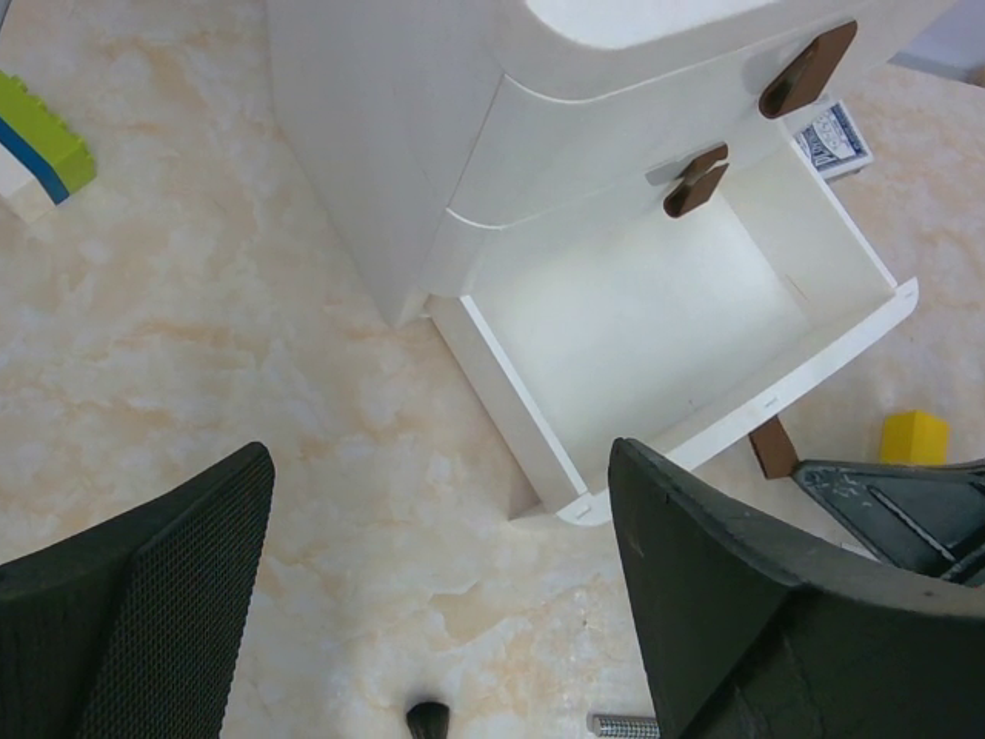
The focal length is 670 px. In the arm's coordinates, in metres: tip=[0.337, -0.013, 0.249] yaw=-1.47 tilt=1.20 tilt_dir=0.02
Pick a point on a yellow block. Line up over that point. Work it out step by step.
Yellow block: at (916, 431)
Spot straight below the gripper: (359, 536)
Error right in the picture ~ 0.350 m
Error up in the picture ~ 0.066 m
Picture right, in the arm's axes = (cos(yaw), sin(yaw)) = (cos(-1.47), sin(-1.47)) = (0.101, -0.995)
Picture up, in the arm's axes = (-sin(yaw), cos(yaw)) = (0.995, 0.101)
Move = error right * picture right + error up * picture up = 0.350 * (0.101, -0.995) + 0.066 * (0.995, 0.101) = (0.101, -0.342) m
New position = tip + move = (0.337, -0.013) + (0.101, -0.342) = (0.438, -0.355) m
Length of the move = sqrt(0.101**2 + (-0.342)**2) = 0.357 m
Lined up already (within 0.02 m)? 0.357 >= 0.02, so no
